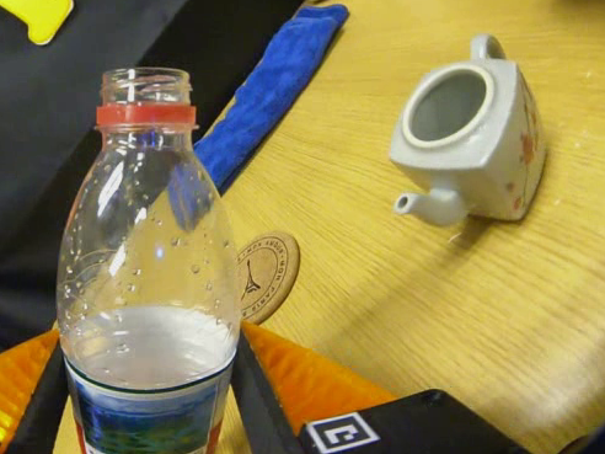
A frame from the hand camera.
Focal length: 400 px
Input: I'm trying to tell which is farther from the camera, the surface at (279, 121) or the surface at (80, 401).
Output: The surface at (279, 121).
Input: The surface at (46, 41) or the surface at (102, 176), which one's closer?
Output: The surface at (102, 176).
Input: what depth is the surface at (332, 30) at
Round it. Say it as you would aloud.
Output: Forty-four centimetres.
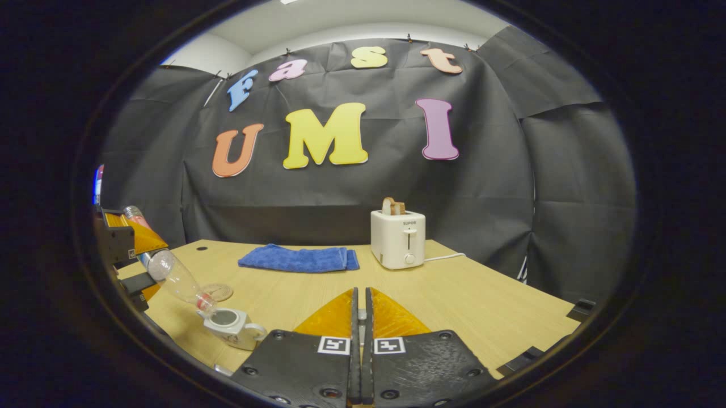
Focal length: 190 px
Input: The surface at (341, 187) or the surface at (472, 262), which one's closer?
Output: The surface at (472, 262).
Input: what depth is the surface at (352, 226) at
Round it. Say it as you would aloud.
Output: Seventy-six centimetres.
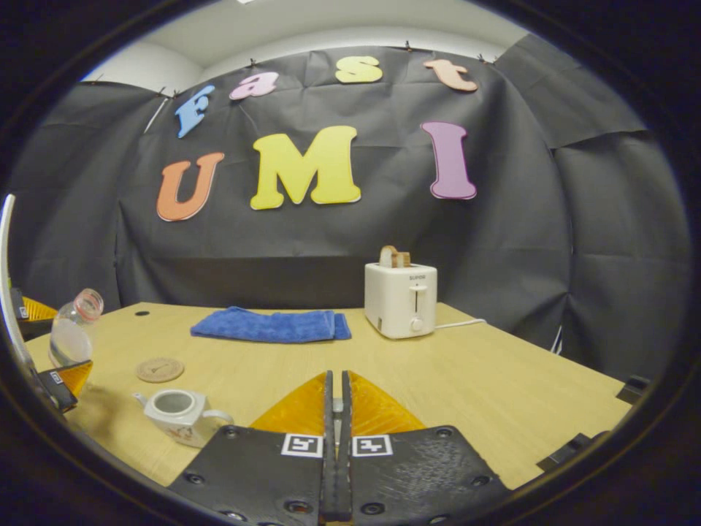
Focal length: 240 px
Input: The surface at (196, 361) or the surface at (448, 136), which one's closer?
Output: The surface at (196, 361).
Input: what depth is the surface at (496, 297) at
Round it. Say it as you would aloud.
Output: Sixty-eight centimetres.
